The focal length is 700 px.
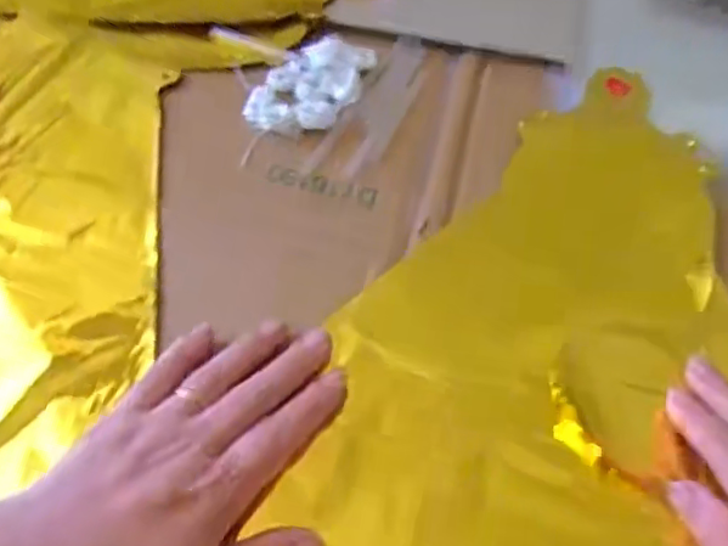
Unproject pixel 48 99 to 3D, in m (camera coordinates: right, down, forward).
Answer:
(-0.194, -0.107, 0.428)

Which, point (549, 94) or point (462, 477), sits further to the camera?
point (549, 94)

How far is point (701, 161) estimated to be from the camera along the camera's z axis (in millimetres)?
416

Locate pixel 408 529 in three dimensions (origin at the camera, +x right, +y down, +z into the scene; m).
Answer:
(0.020, 0.113, 0.306)

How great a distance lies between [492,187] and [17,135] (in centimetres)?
28.3

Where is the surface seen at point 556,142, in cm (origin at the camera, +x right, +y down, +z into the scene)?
(11.8, -8.0, 42.9)

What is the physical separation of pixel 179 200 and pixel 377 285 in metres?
0.122

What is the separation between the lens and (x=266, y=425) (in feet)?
0.990

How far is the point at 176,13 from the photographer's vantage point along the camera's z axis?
55.0 centimetres

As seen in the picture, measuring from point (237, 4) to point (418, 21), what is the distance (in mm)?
179

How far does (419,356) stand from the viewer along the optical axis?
34.7 cm

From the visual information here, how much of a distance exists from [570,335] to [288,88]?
228 mm

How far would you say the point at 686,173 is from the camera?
413 mm

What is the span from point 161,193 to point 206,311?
0.082 metres

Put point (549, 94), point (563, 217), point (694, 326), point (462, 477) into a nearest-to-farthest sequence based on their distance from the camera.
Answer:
1. point (462, 477)
2. point (694, 326)
3. point (563, 217)
4. point (549, 94)

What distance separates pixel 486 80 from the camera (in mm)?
457

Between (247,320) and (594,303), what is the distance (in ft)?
0.608

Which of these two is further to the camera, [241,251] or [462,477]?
[241,251]

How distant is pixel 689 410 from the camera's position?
1.075ft

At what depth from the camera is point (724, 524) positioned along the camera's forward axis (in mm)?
294

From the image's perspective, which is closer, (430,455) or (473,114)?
(430,455)

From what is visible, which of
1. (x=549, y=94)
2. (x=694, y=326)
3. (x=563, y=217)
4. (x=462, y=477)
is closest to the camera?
(x=462, y=477)

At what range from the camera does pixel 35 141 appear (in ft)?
1.349
